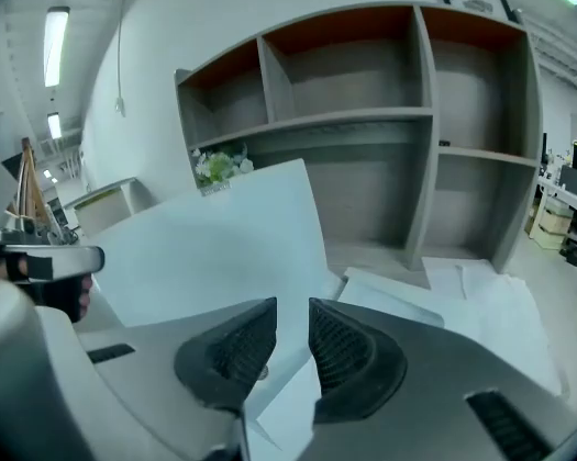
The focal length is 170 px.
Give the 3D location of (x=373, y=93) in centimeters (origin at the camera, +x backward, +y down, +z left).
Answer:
(-28.8, -31.8, -19.8)

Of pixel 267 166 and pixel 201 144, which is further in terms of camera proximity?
pixel 267 166

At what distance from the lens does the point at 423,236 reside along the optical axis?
288 millimetres

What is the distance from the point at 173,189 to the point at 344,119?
90.9 centimetres

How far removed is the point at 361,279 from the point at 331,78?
0.463 meters

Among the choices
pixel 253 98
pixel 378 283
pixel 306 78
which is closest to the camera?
pixel 378 283

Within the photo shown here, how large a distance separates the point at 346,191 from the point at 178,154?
0.749 metres

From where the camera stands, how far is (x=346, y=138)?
0.362 metres

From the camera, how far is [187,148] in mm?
435

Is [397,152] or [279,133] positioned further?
[279,133]

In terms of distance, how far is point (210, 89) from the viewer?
1.393ft

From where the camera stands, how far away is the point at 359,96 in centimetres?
30.3

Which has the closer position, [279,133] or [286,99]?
[286,99]

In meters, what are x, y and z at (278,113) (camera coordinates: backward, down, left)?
(-0.316, -0.258, 0.023)

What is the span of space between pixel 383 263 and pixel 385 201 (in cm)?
16.6

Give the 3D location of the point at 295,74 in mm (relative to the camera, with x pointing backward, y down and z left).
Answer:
(-326, -406, -15)

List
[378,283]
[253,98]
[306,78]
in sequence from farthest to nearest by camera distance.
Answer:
[253,98] > [306,78] > [378,283]

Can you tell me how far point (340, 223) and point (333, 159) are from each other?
191 mm

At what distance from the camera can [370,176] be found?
15.25 inches

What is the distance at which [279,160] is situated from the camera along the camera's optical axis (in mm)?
473

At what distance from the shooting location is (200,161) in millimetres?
429

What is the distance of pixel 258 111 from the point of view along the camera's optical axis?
0.415 metres

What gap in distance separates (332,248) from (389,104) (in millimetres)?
407
